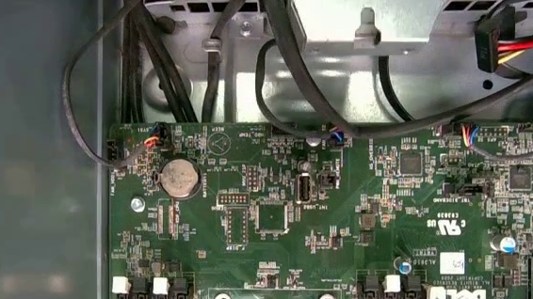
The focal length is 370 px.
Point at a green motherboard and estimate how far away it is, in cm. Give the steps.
Pixel: (399, 245)
Edges: (110, 264), (531, 274)
Span in the image = √((531 - 110)² + (274 - 264)²) = 421 px
True span ≈ 22.6 cm
Depth = focal length · true span / span in the image = 370 · 22.6 / 421 = 19.9 cm
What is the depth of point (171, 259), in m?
0.20
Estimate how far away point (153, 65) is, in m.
0.21
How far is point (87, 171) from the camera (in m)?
0.18
